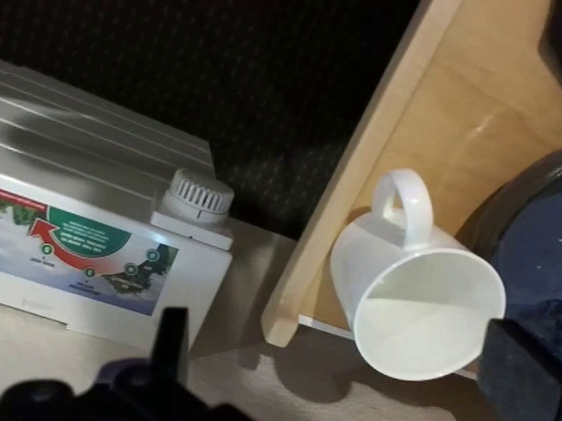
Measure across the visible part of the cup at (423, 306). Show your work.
Physical span: about 12.2 cm
Endpoints: (354, 220), (468, 362)
Span in the image = sqrt((468 - 354)^2 + (362 - 220)^2) = 182 px
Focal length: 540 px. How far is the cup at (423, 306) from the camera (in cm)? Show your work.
Distance = focal length * physical span / span in the image = 540 * 12.2 / 182 = 36.2 cm
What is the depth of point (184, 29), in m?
1.007
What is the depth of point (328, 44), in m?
1.045
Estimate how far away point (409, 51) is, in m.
0.356
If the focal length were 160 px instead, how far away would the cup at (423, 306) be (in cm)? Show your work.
Distance = focal length * physical span / span in the image = 160 * 12.2 / 182 = 10.7 cm
